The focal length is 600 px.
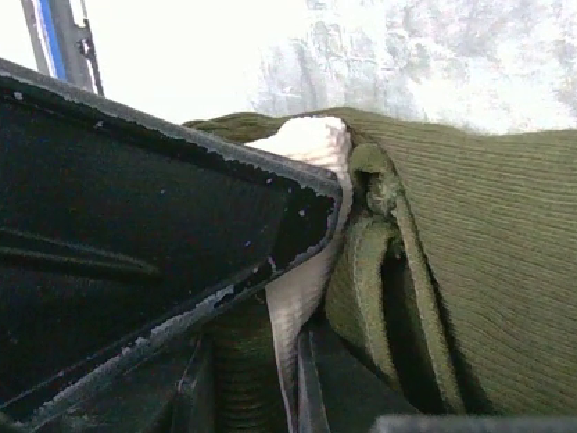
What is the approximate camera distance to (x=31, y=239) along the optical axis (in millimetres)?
86

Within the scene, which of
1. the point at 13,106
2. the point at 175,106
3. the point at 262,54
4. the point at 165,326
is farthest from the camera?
the point at 175,106

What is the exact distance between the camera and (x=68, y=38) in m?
0.307

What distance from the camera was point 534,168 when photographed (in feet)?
0.289

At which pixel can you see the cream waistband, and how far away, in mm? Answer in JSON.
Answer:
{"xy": [305, 145], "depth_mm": 118}

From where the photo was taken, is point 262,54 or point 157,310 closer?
point 157,310

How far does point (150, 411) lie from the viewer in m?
0.079

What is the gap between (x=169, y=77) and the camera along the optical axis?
0.680ft

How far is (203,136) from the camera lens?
0.094m

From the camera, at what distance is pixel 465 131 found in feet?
0.328

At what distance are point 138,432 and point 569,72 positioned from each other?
0.073 meters

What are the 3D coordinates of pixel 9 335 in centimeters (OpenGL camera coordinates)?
(-4.1, -1.7, -8.6)

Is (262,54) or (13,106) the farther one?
(262,54)

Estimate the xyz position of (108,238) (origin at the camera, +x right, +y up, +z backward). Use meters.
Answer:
(-0.027, -0.003, -0.091)

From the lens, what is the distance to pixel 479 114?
0.097 meters

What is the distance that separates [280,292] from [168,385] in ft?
0.105
